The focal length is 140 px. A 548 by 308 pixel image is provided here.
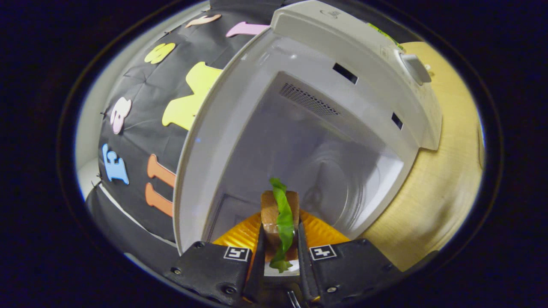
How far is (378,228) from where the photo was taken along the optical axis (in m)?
0.14

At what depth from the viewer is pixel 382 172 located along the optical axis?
0.488ft

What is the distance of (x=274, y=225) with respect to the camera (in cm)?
10.2

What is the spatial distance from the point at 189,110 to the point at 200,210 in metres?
0.53

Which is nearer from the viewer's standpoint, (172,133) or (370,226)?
(370,226)

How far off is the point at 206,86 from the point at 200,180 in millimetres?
550

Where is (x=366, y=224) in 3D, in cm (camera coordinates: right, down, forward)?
(13.3, 11.1, 14.5)

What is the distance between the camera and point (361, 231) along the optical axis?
0.15 metres

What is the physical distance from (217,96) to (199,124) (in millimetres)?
23

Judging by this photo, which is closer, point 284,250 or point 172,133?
point 284,250

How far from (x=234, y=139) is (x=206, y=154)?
0.02 metres

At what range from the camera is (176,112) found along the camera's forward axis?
443mm

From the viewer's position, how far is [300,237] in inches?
3.33

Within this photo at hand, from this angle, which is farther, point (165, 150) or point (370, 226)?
point (165, 150)

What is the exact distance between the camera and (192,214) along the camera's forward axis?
0.326 feet

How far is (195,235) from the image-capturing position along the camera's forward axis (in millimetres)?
111

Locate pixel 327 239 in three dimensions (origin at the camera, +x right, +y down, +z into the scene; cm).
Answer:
(3.9, 6.9, 8.0)
